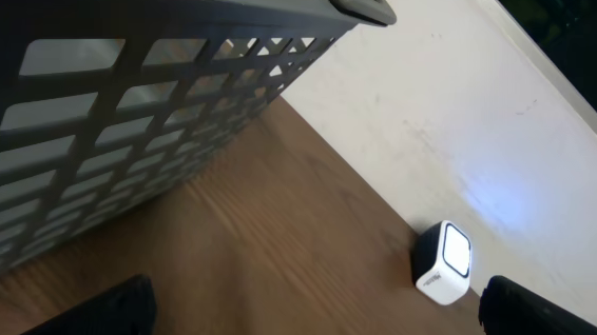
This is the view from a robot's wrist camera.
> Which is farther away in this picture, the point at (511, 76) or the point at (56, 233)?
the point at (511, 76)
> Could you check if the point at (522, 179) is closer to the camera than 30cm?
no
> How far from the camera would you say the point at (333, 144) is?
~68.0cm
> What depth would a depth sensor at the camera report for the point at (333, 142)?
~67.9cm
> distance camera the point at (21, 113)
~10.2cm
